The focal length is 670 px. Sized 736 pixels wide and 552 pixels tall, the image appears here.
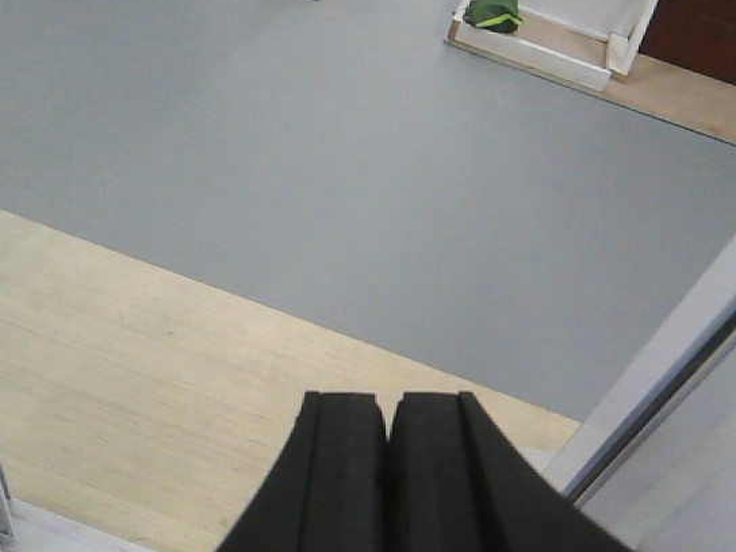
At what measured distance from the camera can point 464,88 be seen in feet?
7.304

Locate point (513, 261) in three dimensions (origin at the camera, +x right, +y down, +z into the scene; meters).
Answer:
(0.361, -0.035, 1.654)

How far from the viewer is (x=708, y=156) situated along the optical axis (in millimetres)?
2253

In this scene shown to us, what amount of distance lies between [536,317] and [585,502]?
3.463 feet

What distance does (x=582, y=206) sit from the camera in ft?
6.208

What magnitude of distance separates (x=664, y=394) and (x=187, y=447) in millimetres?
877

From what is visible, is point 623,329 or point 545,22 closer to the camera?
point 623,329

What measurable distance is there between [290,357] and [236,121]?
0.807 metres

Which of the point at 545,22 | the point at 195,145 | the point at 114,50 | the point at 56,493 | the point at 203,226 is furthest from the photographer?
the point at 545,22

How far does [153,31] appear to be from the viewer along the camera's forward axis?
206.0 cm

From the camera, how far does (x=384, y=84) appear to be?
2.134 metres

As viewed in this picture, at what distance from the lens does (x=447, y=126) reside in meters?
2.038

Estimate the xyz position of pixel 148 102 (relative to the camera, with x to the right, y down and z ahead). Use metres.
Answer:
(-0.584, -0.463, 1.800)

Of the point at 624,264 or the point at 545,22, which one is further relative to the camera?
the point at 545,22

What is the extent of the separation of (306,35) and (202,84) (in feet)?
1.652

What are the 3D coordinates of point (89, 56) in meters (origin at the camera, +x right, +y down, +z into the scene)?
(-0.774, -0.615, 1.895)

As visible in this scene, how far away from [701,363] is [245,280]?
1124 millimetres

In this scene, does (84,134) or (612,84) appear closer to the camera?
(84,134)

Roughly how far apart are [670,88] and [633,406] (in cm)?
243.6

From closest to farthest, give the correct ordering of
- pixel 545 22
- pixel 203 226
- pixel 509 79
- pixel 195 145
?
pixel 203 226, pixel 195 145, pixel 509 79, pixel 545 22

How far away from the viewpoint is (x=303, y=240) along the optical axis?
1.554 metres

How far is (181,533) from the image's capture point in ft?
3.401

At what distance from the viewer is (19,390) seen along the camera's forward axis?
1146mm
